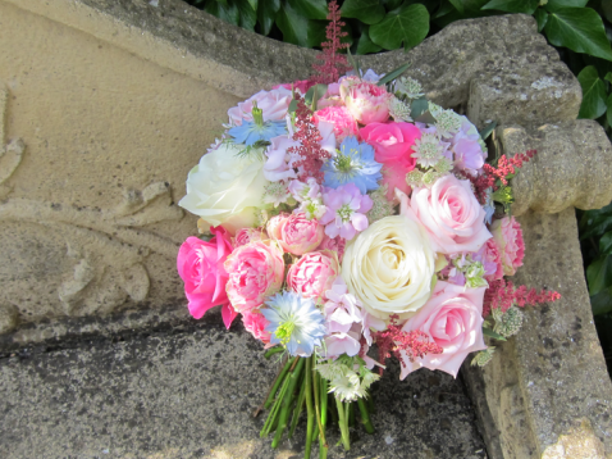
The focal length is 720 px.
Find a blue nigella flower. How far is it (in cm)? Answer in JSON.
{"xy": [295, 323], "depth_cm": 50.7}
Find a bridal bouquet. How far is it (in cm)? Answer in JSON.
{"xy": [351, 239], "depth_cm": 52.0}
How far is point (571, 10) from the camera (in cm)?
68.2
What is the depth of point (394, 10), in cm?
74.1
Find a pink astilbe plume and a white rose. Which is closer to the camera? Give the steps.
Pink astilbe plume: at (332, 49), depth ≈ 57.9 cm
White rose: at (391, 267), depth ≈ 50.1 cm
Compare the depths: 50.1 < 57.9
Closer: white rose
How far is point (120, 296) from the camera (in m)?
0.764
